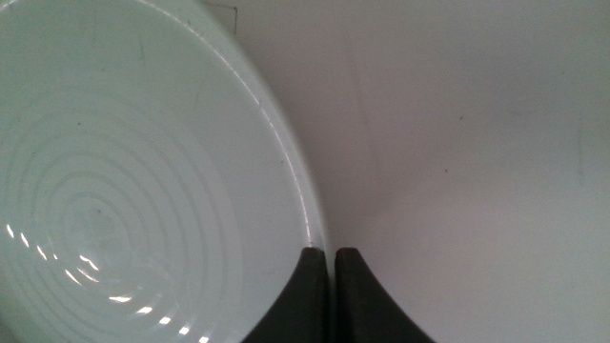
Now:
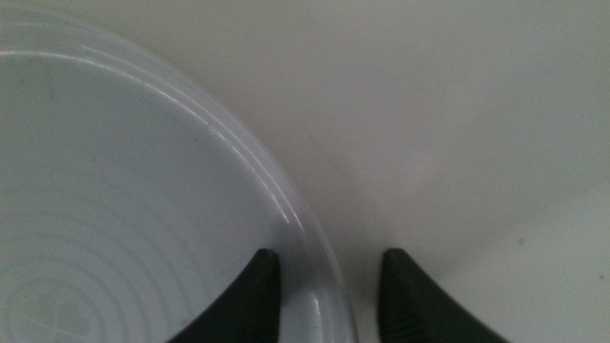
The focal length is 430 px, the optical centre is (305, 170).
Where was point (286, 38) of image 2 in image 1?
out of view
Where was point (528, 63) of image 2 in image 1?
out of view
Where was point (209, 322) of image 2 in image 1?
on the gripper
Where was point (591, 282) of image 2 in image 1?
out of view
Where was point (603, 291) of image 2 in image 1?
out of view
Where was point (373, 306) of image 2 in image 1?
on the gripper
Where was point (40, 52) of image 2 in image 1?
out of view
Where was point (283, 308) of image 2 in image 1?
on the gripper
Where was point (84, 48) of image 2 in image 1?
out of view
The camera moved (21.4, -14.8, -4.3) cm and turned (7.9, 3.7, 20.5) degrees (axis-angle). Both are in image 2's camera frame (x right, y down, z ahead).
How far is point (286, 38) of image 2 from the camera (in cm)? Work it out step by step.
Same point in image 1: out of view, so can't triangulate
Depth ≈ 12.4 cm
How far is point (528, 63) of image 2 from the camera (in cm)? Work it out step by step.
Same point in image 1: out of view, so can't triangulate
Depth ≈ 11.9 cm
